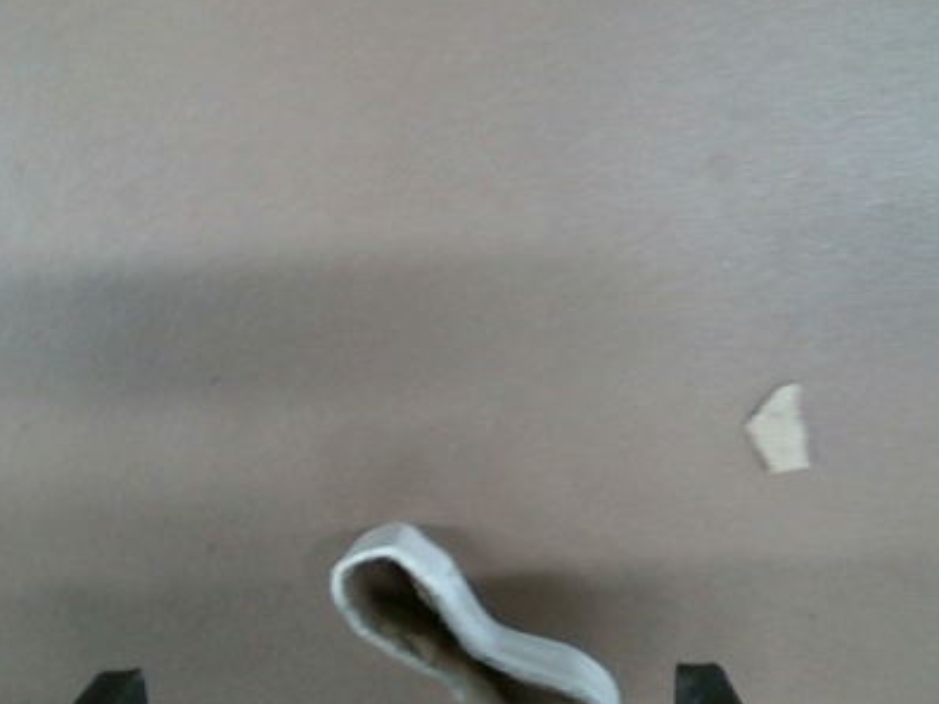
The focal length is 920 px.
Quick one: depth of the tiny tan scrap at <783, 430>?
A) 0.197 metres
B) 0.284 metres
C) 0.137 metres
A) 0.197 metres
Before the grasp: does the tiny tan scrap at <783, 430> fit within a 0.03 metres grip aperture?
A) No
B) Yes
B) Yes
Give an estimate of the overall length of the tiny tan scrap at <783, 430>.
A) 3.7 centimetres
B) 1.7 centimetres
B) 1.7 centimetres
